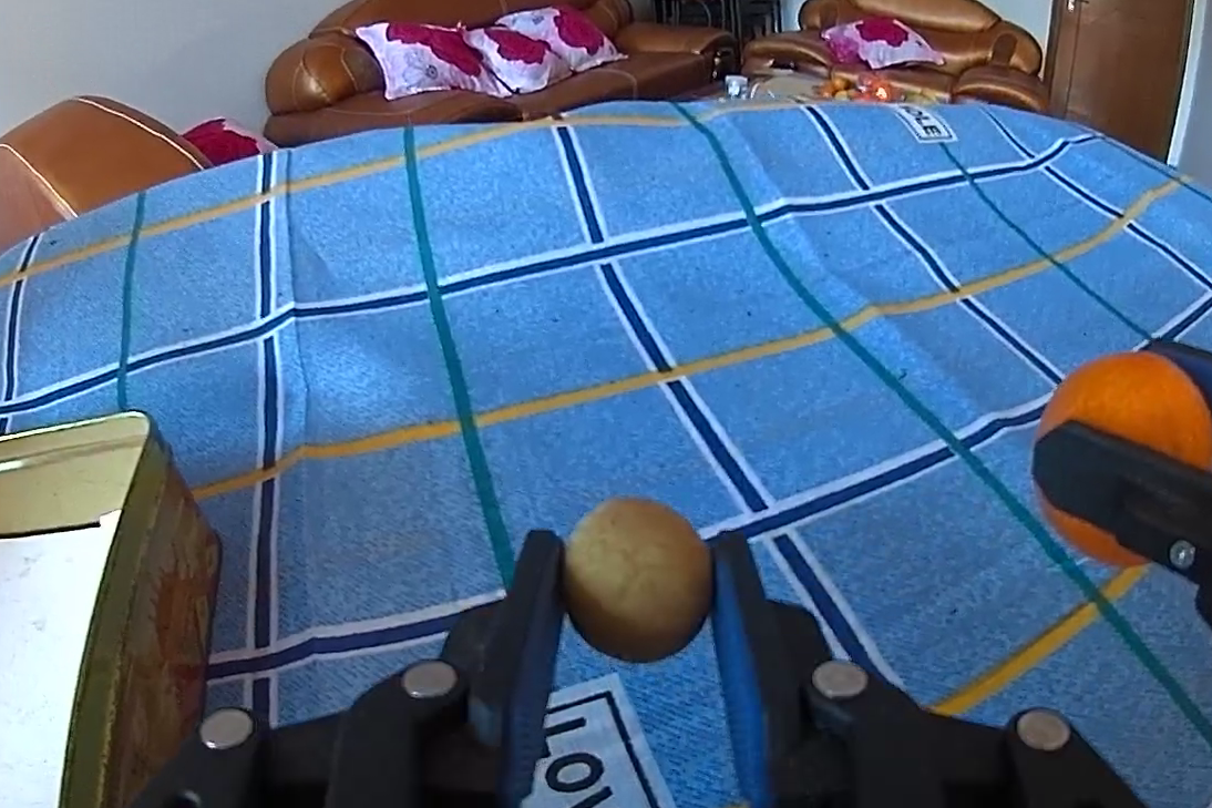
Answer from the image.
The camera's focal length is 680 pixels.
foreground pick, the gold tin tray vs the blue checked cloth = gold tin tray
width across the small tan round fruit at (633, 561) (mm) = 24
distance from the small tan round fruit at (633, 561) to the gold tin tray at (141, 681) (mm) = 122
